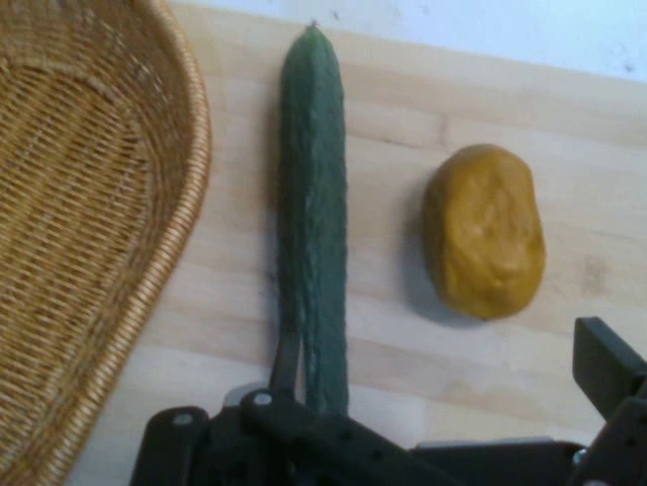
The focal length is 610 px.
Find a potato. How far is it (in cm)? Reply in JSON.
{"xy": [484, 231], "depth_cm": 30.6}
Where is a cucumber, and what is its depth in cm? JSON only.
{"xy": [311, 203], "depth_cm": 32.2}
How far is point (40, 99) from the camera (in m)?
0.36
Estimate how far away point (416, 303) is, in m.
0.34
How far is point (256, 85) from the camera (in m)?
0.38
